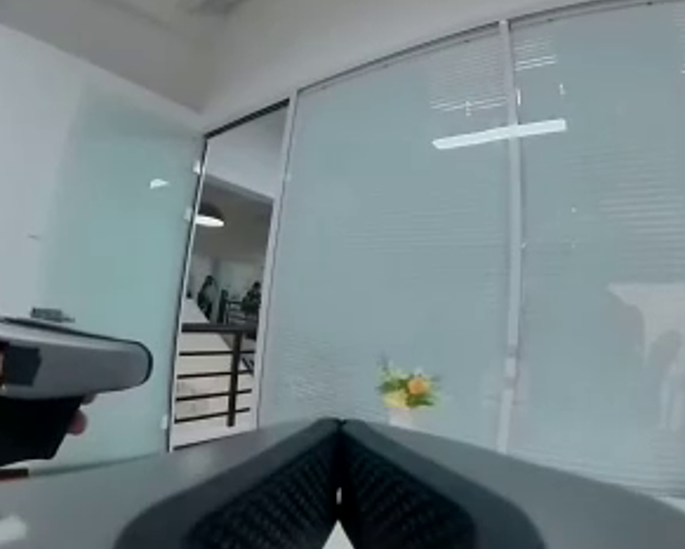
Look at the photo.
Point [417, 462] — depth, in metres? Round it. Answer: 0.09 metres.
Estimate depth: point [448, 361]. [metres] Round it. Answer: About 1.13 metres.
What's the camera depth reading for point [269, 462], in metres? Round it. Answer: About 0.08 metres from the camera.
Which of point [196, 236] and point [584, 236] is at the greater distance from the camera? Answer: Point [196, 236] is the more distant one.
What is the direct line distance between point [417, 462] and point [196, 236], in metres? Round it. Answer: Close to 2.67 metres.
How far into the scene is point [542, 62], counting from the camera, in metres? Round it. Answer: Looks like 1.04 metres.
